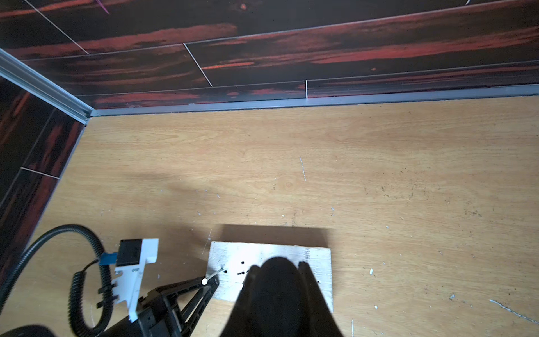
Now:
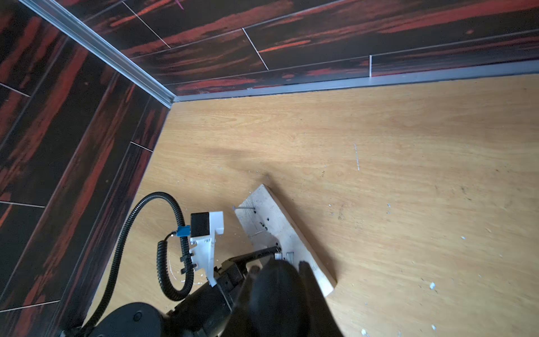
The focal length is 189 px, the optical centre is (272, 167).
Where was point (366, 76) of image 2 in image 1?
[304, 97]
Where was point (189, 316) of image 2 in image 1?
moved
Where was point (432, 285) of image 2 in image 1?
[371, 271]
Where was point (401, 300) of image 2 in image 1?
[351, 290]
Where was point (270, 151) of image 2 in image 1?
[220, 168]
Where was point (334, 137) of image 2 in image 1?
[281, 151]
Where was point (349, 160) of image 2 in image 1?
[296, 171]
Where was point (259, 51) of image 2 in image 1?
[203, 68]
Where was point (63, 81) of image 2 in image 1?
out of view
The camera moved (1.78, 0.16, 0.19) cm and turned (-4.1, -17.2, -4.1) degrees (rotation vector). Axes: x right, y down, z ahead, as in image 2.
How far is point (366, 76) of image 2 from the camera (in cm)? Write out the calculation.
Match in image 1: (304, 97)
Lens distortion: small, but non-square pixels can throw off triangulation
Depth ≈ 40.3 cm
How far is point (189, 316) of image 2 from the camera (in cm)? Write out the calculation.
Match in image 1: it moved, so can't triangulate
Depth ≈ 21.2 cm
